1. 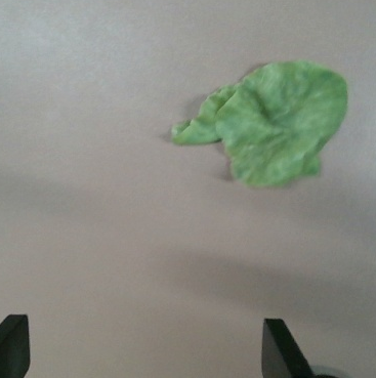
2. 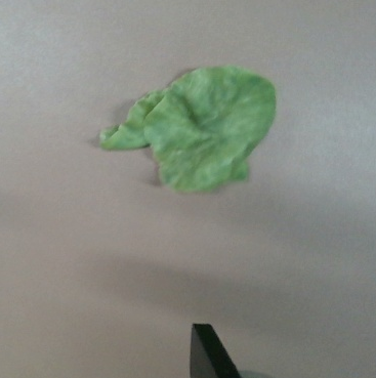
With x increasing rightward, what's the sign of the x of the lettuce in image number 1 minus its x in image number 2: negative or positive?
Positive
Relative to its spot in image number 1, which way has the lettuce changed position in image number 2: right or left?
Left
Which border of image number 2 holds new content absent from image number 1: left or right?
Right
